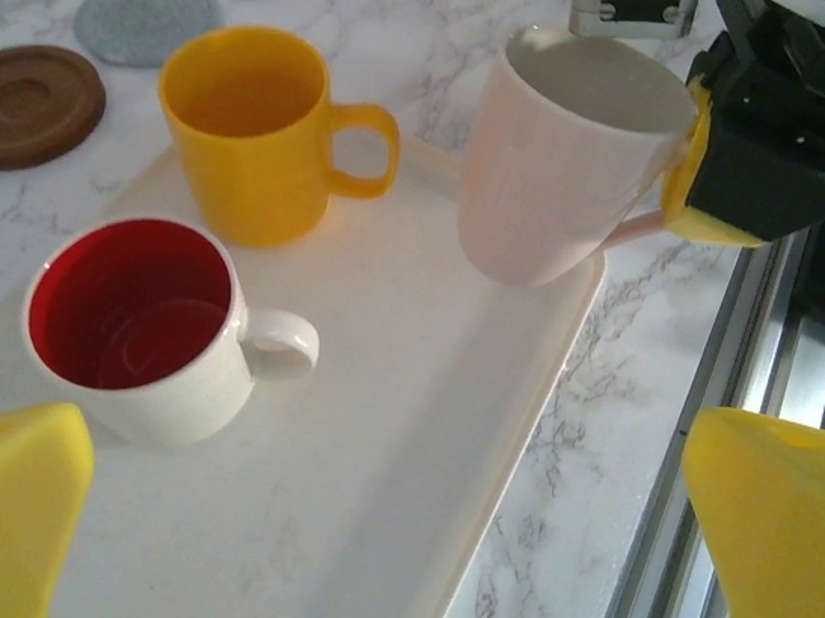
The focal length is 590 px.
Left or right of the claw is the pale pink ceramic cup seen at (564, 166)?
Right, no doubt.

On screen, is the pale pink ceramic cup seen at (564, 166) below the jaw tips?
No.

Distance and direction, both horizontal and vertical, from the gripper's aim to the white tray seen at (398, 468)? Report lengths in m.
Shift 0.005 meters to the right and 0.156 meters down.

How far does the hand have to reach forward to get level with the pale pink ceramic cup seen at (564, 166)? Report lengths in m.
Looks like 0.141 meters.

